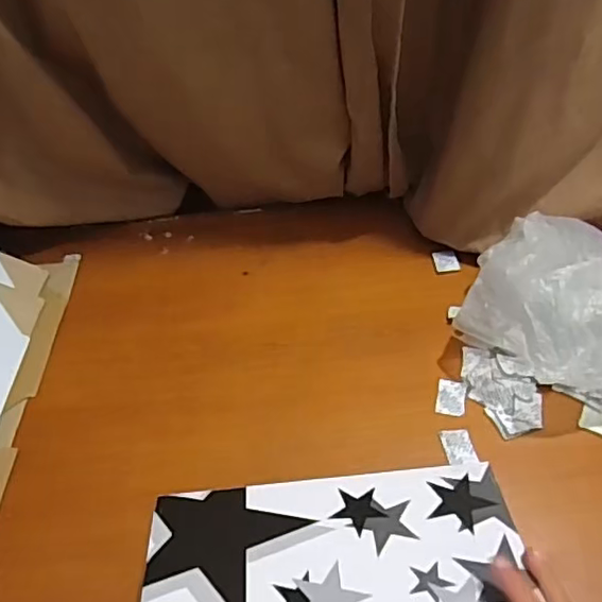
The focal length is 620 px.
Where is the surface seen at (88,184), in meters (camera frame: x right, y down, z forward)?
(-0.276, -0.152, 0.795)

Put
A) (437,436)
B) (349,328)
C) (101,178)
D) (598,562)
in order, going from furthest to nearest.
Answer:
(101,178), (349,328), (437,436), (598,562)

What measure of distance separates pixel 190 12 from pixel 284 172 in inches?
8.60

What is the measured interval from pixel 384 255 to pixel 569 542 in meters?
0.38

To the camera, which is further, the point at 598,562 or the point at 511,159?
the point at 511,159

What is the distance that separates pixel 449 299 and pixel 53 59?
52.4cm

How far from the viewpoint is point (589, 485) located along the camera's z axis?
60.7 cm

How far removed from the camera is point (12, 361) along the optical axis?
716 millimetres

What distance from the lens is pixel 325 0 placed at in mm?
605

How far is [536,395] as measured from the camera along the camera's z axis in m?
0.66

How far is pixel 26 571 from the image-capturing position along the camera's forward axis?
574 millimetres

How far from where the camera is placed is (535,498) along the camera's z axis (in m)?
0.61

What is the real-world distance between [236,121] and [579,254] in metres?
0.39

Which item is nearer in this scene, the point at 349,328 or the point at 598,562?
the point at 598,562

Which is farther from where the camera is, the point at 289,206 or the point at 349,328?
the point at 289,206

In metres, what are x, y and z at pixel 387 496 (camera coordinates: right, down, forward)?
(0.069, 0.157, 0.499)

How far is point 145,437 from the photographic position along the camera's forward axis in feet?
2.14

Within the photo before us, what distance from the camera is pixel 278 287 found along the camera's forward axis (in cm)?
77.4

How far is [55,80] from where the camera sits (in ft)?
2.28

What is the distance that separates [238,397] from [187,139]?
1.003ft

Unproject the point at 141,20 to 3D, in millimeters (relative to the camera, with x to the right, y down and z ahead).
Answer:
(-156, -275, 602)

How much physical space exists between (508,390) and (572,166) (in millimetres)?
257

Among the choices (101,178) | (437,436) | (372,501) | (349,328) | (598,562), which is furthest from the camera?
(101,178)
